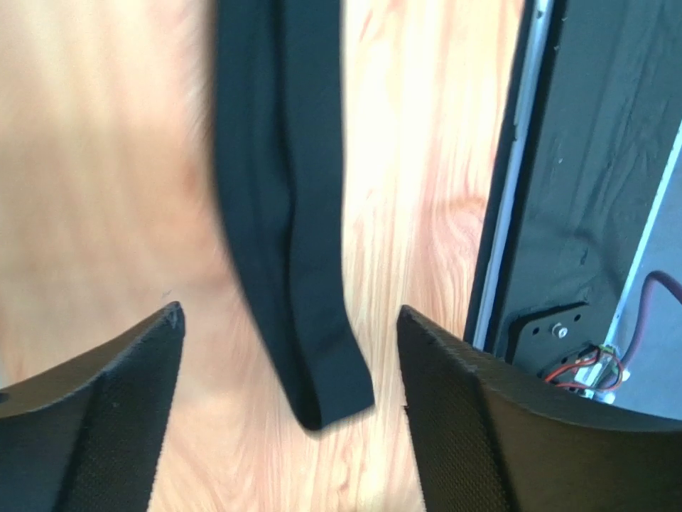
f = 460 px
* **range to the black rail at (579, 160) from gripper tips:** 240 mm
